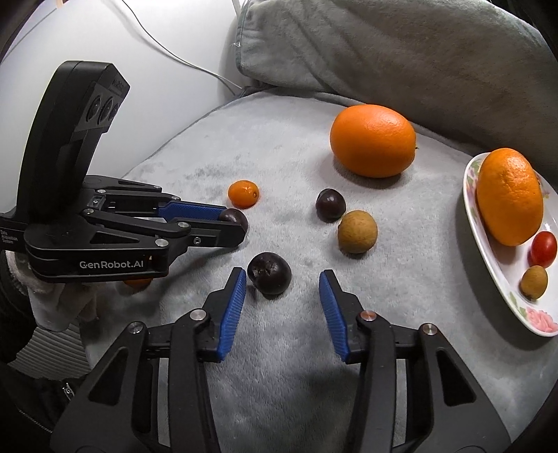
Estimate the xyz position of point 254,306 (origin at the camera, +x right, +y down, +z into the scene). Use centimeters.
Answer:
(-1.6, 5.4, 12.7)

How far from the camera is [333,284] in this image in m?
0.10

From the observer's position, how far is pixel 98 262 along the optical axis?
71mm

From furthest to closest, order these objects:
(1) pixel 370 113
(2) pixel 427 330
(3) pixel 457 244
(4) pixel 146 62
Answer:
(4) pixel 146 62, (1) pixel 370 113, (3) pixel 457 244, (2) pixel 427 330

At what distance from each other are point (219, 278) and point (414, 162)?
20.3cm

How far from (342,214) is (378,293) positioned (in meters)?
0.06

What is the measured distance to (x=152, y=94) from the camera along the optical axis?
0.891ft

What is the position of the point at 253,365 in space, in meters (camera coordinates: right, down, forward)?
(-0.016, 0.083, 0.102)

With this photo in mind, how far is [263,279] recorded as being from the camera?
119 millimetres

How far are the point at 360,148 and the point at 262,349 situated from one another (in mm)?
152

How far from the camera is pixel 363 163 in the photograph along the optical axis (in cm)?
15.5

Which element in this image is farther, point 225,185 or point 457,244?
point 225,185

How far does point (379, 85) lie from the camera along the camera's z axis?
0.21m

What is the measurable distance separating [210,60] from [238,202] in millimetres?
325

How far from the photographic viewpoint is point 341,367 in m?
0.09

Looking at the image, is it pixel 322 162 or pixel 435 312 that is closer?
pixel 435 312

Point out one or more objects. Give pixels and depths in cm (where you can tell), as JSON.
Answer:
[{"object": "cherry tomato", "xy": [542, 248]}, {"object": "flowered plate", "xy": [468, 194]}, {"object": "small brown fruit", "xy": [533, 282]}, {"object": "wrinkled dark fruit", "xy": [269, 273], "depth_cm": 11.9}]

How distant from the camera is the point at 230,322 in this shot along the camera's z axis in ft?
0.26
